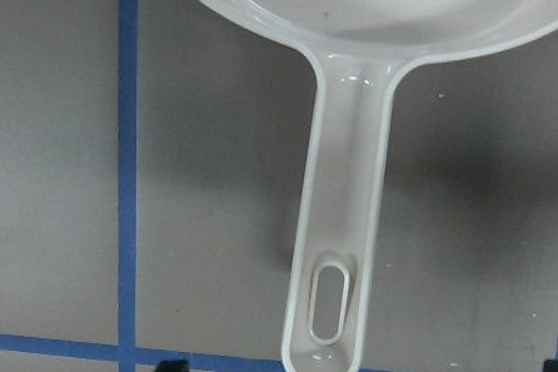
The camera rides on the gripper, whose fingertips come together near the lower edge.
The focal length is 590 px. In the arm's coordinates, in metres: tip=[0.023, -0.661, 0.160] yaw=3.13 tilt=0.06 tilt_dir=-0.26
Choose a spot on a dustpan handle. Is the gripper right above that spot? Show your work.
Dustpan handle: at (334, 252)
Going straight down, the gripper lands at: (368, 291)
Error right in the picture ≈ -0.014 m
Error up in the picture ≈ 0.013 m
Picture right, in the arm's axes = (cos(yaw), sin(yaw)) = (cos(3.13), sin(3.13)) = (-1.000, 0.012)
Picture up, in the arm's axes = (-sin(yaw), cos(yaw)) = (-0.012, -1.000)
Move = error right * picture right + error up * picture up = -0.014 * (-1.000, 0.012) + 0.013 * (-0.012, -1.000) = (0.014, -0.013) m
Target = tip + move = (0.023, -0.661) + (0.014, -0.013) = (0.037, -0.674) m
Length of the move = sqrt(0.014^2 + (-0.013)^2) = 0.019 m
Lined up (within 0.02 m)? 0.019 < 0.02, so yes
